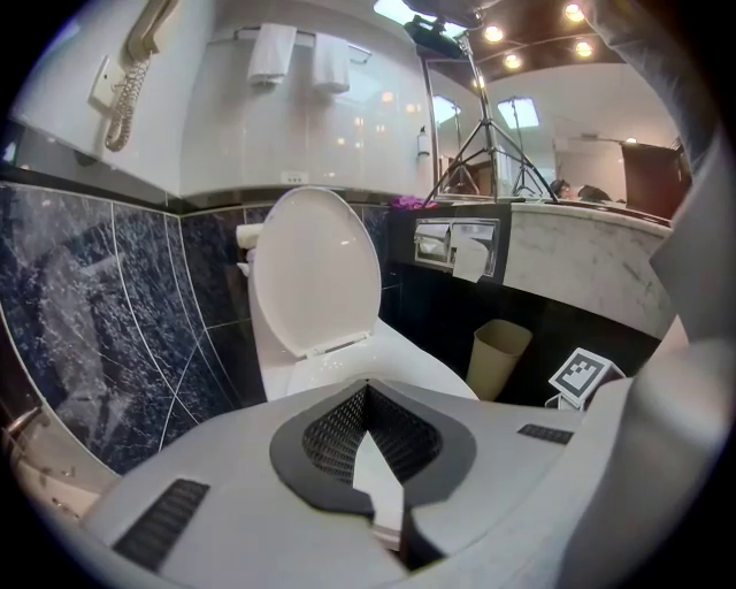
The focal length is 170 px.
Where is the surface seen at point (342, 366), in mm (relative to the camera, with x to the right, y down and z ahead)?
(-54, 189, 417)

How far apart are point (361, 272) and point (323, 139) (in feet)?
1.80

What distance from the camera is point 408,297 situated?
1002 mm

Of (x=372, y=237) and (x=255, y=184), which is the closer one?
(x=255, y=184)

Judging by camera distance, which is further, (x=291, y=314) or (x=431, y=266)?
(x=431, y=266)

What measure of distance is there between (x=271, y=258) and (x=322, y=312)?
19.2 centimetres

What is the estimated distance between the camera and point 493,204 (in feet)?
1.25

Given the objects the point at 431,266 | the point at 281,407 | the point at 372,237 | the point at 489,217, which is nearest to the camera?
the point at 281,407

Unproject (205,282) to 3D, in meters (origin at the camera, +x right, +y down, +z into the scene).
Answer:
(-0.551, -0.032, 0.483)

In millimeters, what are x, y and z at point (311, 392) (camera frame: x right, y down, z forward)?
(-30, 57, 88)

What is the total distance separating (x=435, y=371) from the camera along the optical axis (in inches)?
14.74

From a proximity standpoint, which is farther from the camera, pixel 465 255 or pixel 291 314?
pixel 465 255

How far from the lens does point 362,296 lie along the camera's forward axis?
0.52 m

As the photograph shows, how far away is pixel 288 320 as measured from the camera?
0.42 m

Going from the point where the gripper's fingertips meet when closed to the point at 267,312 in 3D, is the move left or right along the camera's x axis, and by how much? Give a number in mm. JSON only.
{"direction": "left", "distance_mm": 240}

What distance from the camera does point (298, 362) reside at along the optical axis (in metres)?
0.40

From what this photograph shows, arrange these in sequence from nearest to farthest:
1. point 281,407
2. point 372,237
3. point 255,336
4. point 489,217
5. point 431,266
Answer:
point 281,407
point 489,217
point 255,336
point 431,266
point 372,237

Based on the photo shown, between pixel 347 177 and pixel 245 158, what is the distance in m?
0.39

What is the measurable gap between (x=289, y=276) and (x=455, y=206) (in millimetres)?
537

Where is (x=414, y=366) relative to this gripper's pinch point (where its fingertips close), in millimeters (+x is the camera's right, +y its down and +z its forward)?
(119, 133, 293)

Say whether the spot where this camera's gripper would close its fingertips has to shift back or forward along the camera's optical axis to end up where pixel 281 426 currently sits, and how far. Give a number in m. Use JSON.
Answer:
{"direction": "back", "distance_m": 0.054}

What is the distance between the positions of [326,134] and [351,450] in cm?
85.4

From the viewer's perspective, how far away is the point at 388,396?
0.08 m

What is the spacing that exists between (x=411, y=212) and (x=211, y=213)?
28.63 inches

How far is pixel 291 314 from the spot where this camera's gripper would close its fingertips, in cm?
36.7

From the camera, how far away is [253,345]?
2.072 feet

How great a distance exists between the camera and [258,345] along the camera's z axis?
47.9cm
